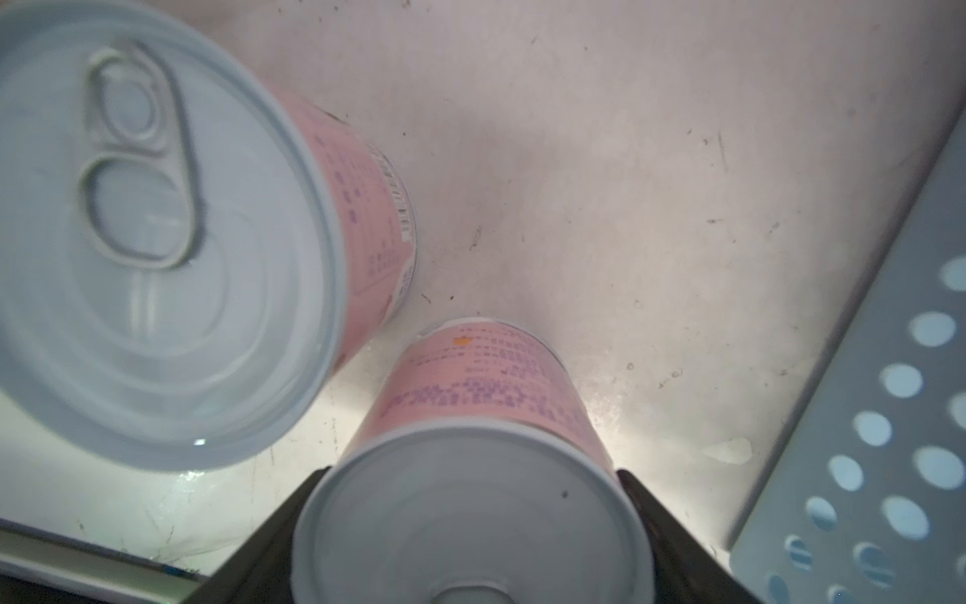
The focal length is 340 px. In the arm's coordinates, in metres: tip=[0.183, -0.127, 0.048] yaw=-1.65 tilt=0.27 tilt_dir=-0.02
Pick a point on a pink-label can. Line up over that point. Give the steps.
Pink-label can: at (478, 368)
Going straight down, the gripper lands at: (475, 489)
Offset right in the image ≈ 0.000 m
Offset up in the image ≈ 0.035 m
Image right, in the arm's axes = (cos(yaw), sin(yaw)) = (cos(-1.65), sin(-1.65)) = (-0.079, -0.997)
Image up, in the arm's axes = (-sin(yaw), cos(yaw)) = (0.997, -0.079)
Move = offset right × image right + offset up × image up = 0.000 × (-0.079, -0.997) + 0.035 × (0.997, -0.079) = (0.035, -0.003) m
Goal = tip + move = (0.183, -0.127) + (0.035, -0.003) = (0.218, -0.130) m
Distance to move = √(0.035² + (-0.003)²) = 0.035 m
Lined up before moving (within 0.02 m)? 0.035 ≥ 0.02, so no
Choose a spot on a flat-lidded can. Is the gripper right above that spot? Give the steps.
Flat-lidded can: at (209, 233)
Going straight down, the gripper lands at: (475, 489)
Offset right in the image ≈ -0.043 m
Offset up in the image ≈ 0.067 m
Image right, in the arm's axes = (cos(yaw), sin(yaw)) = (cos(-1.65), sin(-1.65)) = (-0.079, -0.997)
Image up, in the arm's axes = (-sin(yaw), cos(yaw)) = (0.997, -0.079)
Move = offset right × image right + offset up × image up = -0.043 × (-0.079, -0.997) + 0.067 × (0.997, -0.079) = (0.070, 0.038) m
Goal = tip + move = (0.183, -0.127) + (0.070, 0.038) = (0.253, -0.089) m
Distance to move = √(0.070² + 0.038²) = 0.080 m
Lined up (within 0.02 m)? 0.080 ≥ 0.02, so no
